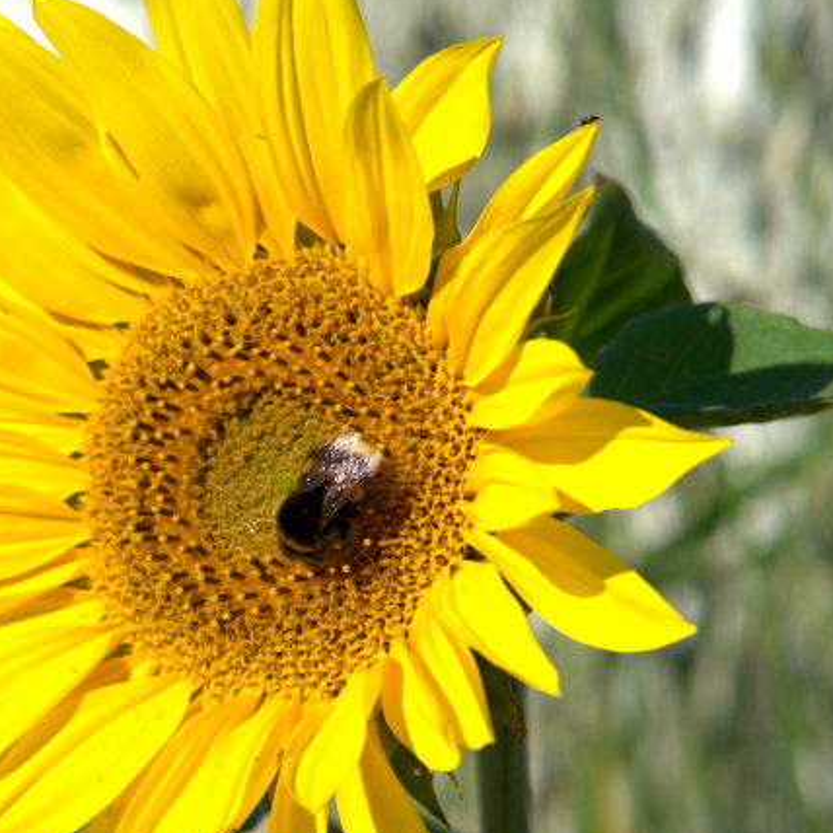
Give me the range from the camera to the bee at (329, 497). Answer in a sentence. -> The photo places the bee at (329, 497) at a depth of 28.3 cm.
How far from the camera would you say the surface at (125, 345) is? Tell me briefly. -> The depth of the surface at (125, 345) is 30.2 cm.
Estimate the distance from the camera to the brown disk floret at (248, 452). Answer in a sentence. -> The brown disk floret at (248, 452) sits 31.0 cm from the camera.
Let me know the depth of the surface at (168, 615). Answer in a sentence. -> From the look of it, the surface at (168, 615) is 29.9 cm from the camera.
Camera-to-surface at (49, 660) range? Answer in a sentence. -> The camera is separated from the surface at (49, 660) by 29.2 cm.
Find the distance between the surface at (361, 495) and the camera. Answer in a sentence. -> Measured from the camera, the surface at (361, 495) is 28.0 cm away.
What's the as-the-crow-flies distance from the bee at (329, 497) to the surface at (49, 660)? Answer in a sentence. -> The surface at (49, 660) lies at a distance from the bee at (329, 497) of about 5.0 cm.
